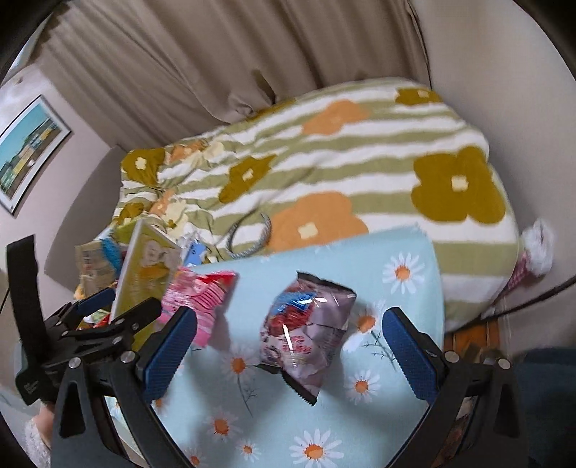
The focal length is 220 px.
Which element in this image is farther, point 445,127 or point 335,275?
point 445,127

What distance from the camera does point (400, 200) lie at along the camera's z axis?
464 mm

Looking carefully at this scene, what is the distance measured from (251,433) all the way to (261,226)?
1.635 feet

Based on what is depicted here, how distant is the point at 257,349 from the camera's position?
25.3cm

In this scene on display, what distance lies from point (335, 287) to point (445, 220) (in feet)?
1.210

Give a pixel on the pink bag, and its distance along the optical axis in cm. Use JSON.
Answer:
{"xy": [198, 298], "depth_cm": 26.7}

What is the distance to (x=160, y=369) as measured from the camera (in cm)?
6.7

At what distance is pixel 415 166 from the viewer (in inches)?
19.02

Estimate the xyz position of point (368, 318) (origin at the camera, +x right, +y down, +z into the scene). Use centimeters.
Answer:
(8.7, 7.9, 22.1)

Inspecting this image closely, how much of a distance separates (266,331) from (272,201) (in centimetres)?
48.0

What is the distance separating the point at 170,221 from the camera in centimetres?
82.7

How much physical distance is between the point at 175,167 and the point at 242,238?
2.230 feet

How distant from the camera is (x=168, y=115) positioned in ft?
3.523

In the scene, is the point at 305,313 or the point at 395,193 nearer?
the point at 305,313

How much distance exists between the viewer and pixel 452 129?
1.515ft

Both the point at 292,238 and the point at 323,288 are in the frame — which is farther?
the point at 292,238

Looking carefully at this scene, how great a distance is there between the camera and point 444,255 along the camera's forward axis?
370mm

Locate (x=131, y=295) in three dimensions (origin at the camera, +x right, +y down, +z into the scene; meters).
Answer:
(-0.238, 0.076, 0.268)
